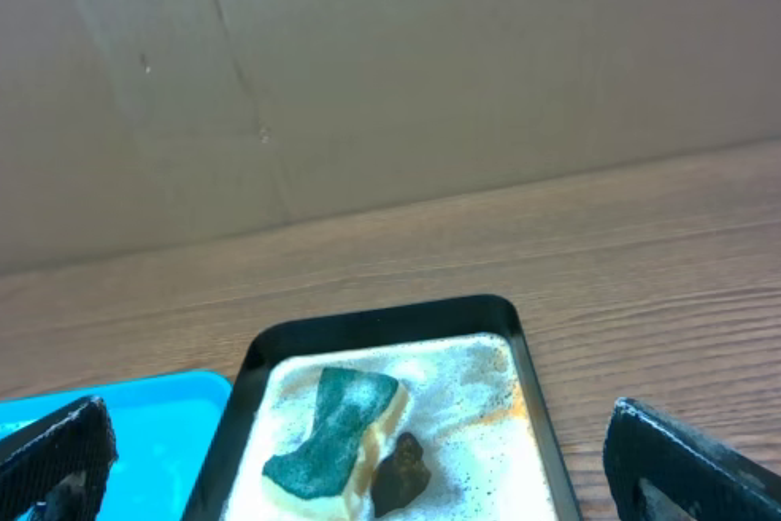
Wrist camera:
How much farther forward along the gripper's axis is the black tray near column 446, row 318 than the fingertips?
A: 26.5 inches
B: 15.8 inches
C: 9.4 inches
D: 5.6 inches
=> C
Where along the depth axis is the green-topped sponge, counting from the camera?
A: 16.2 inches
B: 6.6 inches
C: 4.2 inches
D: 10.4 inches
=> D
so is the green-topped sponge left of the tool tip or what
A: Yes
B: No
=> A
you need to point at the green-topped sponge - up or down in your camera picture?
A: down
B: up
=> A
